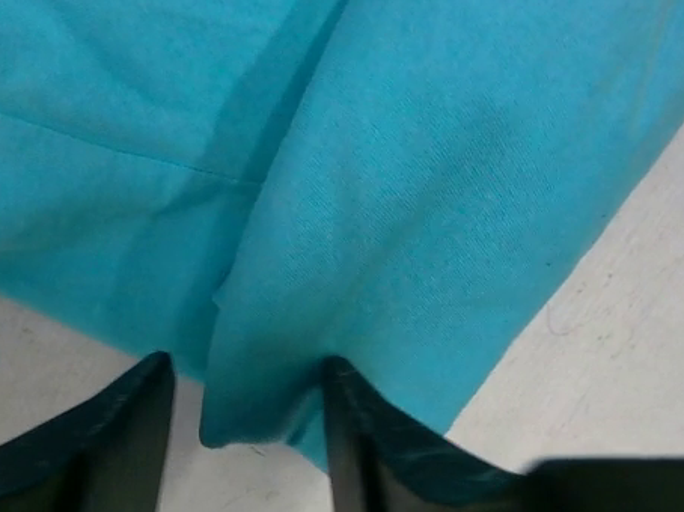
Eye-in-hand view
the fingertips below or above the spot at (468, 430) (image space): above
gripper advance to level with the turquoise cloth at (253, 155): 3.9 centimetres
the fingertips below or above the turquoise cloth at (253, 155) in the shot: below
